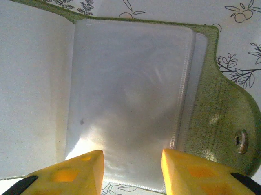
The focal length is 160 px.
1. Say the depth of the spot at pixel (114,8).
From where the picture was taken, the spot at pixel (114,8) is about 9.7 centimeters away.
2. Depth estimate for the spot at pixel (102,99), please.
The spot at pixel (102,99) lies at roughly 9.7 centimeters from the camera.
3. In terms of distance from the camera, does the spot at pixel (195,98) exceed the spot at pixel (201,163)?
yep
